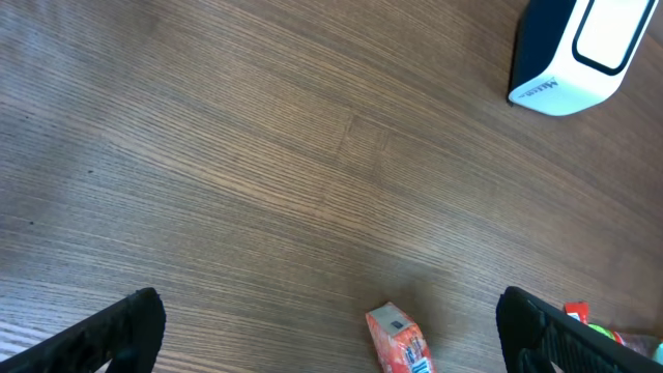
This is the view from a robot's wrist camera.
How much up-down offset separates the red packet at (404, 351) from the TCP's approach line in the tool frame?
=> 14.2 cm down
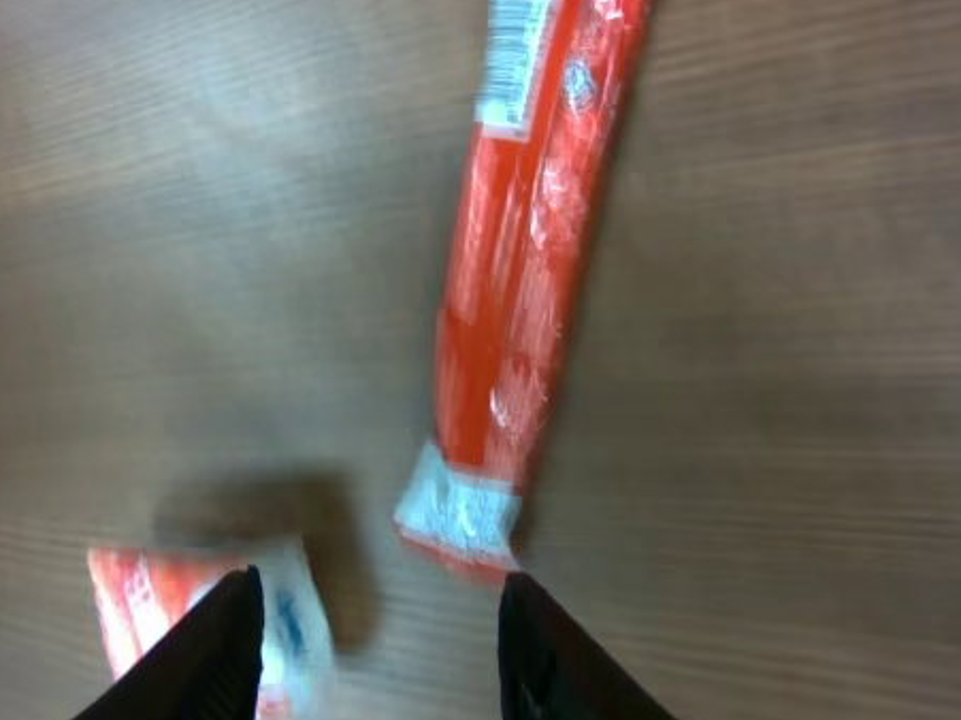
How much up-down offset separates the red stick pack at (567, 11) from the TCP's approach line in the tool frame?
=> 7.6 cm up
